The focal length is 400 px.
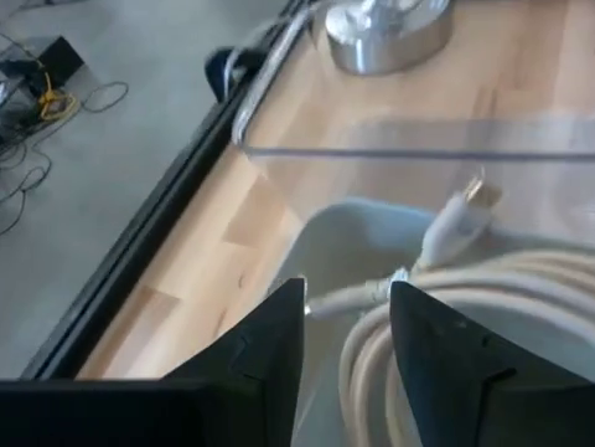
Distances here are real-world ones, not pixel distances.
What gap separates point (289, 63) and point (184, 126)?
1.998 meters

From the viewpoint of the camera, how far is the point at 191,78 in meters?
2.599

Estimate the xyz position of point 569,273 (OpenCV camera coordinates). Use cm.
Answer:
(9.6, 1.8, 13.8)

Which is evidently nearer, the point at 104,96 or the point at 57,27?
the point at 104,96

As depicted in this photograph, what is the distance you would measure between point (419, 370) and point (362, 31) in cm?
37.2

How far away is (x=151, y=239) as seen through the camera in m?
0.336

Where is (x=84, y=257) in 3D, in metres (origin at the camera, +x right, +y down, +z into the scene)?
(-0.998, 0.161, 1.911)

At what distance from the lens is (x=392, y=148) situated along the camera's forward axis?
1.064 ft

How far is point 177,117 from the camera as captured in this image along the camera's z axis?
2.377 m

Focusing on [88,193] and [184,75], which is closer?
[88,193]

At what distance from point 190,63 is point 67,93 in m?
1.051

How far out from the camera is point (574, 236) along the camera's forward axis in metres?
0.232

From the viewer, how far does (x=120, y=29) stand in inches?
136.01

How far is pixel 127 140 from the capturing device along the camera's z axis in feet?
7.889

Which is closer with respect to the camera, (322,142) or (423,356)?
(423,356)

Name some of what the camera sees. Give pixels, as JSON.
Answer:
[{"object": "white USB cable", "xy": [493, 292]}]

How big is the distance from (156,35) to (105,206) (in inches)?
68.82

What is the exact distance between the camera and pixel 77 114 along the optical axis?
2794 millimetres
